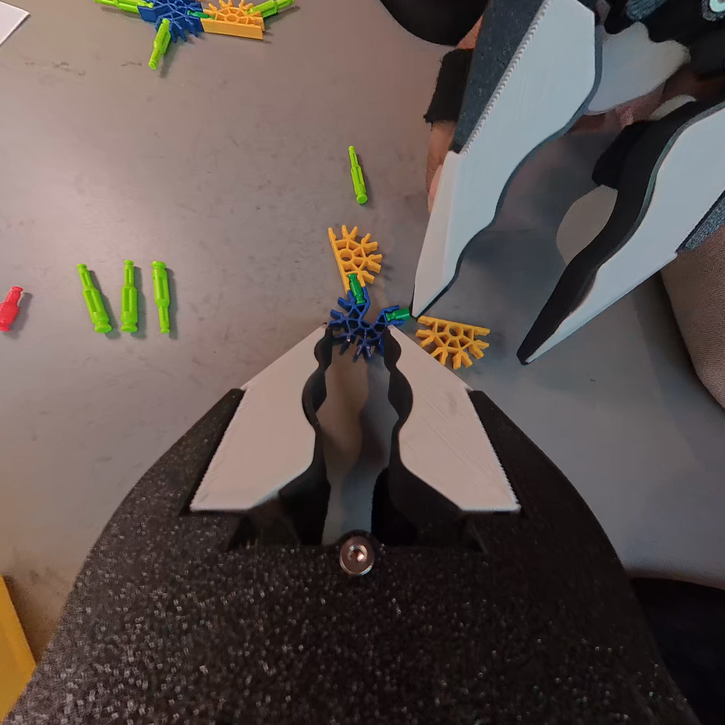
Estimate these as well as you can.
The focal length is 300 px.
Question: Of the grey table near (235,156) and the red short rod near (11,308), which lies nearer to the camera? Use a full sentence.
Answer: Depth-wise, of the grey table near (235,156) and the red short rod near (11,308), the nearer is the red short rod.

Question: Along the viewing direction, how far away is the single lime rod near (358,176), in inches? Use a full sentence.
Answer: The single lime rod near (358,176) appears at a camera distance of 6.9 inches.

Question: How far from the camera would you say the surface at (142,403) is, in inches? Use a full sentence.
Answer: The surface at (142,403) has a depth from the camera of 5.5 inches.

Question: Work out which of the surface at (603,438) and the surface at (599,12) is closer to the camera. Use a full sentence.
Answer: Out of the surface at (603,438) and the surface at (599,12), closest to the camera is the surface at (599,12).

